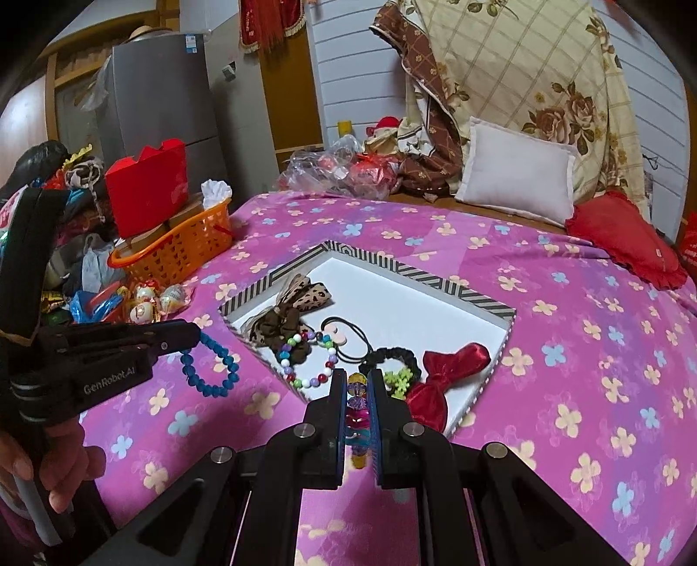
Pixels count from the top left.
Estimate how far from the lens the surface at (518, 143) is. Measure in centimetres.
Around 66.9cm.
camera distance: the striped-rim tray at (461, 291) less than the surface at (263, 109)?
yes
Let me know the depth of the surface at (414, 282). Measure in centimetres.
The camera is 37.8cm from the surface at (414, 282).
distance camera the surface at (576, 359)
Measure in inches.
It's about 9.8in away.
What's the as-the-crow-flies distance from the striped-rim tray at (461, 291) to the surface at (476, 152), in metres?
It comes to 0.745m.
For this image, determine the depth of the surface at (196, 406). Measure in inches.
Its depth is about 10.6in.
